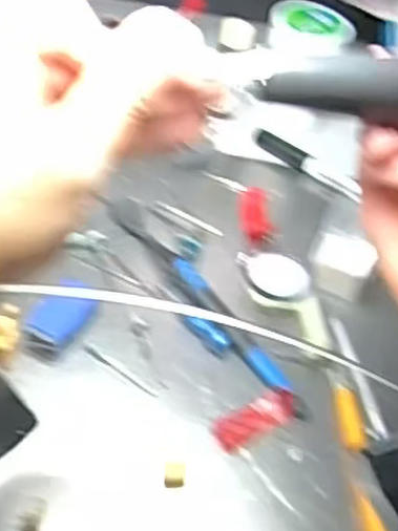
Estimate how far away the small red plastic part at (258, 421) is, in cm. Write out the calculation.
Edge pixels: (215, 440), (294, 397)
Physical size ~ 4.6 cm
Apparent size = sqrt((294 - 215)**2 + (440 - 397)**2) = 90 px
Focal length ~ 760 px
Distance from the camera = focal length * physical size / apparent size = 760 * 4.6 / 90 = 38.8 cm
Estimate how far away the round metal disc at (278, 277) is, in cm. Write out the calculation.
Edge pixels: (243, 276), (310, 276)
Physical size ~ 4.1 cm
Apparent size = 310 - 243 = 67 px
Distance from the camera = focal length * physical size / apparent size = 760 * 4.1 / 67 = 46.5 cm
